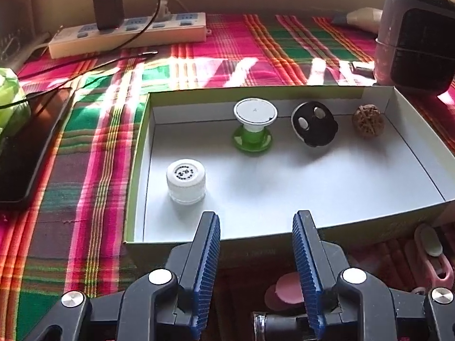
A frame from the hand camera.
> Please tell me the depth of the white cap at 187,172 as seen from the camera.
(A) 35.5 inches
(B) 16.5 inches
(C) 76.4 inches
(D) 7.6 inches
(D) 7.6 inches
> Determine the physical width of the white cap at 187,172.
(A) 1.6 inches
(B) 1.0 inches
(B) 1.0 inches
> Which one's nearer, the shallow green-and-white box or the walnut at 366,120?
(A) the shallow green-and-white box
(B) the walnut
(A) the shallow green-and-white box
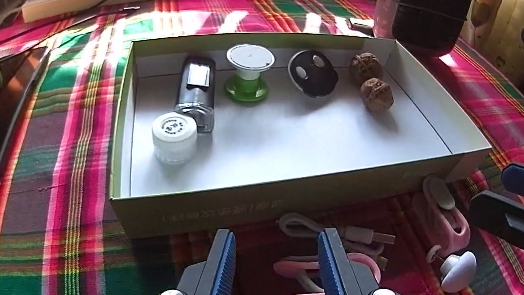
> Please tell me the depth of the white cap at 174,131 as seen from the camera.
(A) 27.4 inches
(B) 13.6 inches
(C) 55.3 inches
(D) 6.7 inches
(D) 6.7 inches
